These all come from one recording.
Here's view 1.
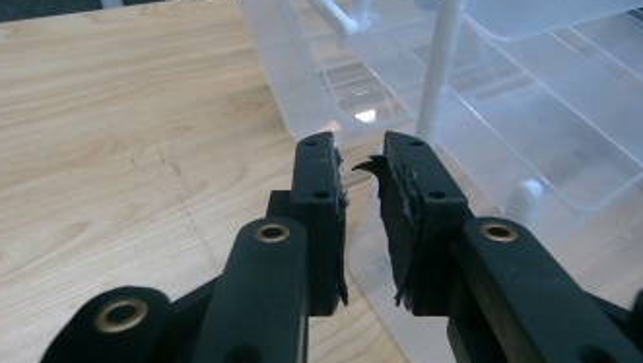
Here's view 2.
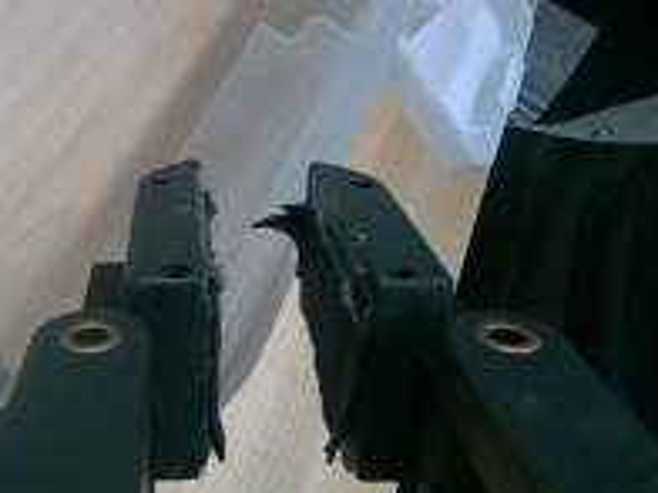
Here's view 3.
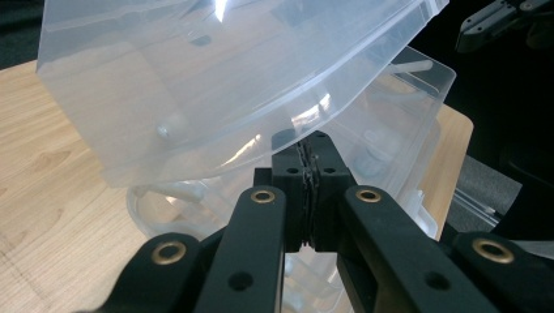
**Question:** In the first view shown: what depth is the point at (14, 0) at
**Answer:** The camera is 142 centimetres from the point at (14, 0).

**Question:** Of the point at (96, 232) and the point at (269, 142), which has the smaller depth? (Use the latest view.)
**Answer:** The point at (269, 142) is closer to the camera.

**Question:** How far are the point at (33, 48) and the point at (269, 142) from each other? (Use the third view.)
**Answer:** About 179 centimetres, straight-line.

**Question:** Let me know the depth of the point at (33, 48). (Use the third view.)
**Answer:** It's 136 centimetres away.

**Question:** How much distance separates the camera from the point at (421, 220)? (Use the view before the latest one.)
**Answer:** Maybe 27 centimetres.

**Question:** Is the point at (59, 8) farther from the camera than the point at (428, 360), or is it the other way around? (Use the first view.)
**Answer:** The point at (59, 8) is further away.

